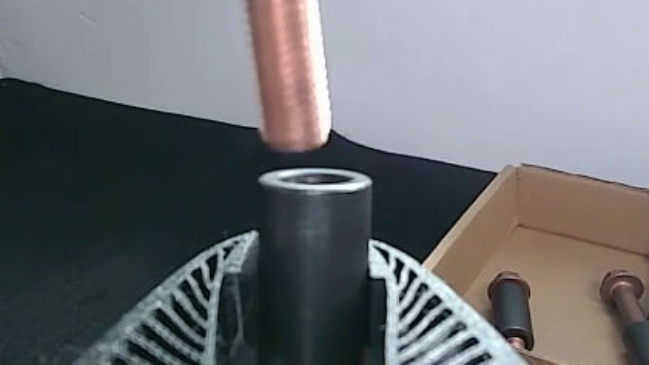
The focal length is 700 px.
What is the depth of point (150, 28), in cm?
61.5
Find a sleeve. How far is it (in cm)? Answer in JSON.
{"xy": [315, 282], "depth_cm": 11.9}
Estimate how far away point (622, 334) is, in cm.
32.8
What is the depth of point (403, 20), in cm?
49.0
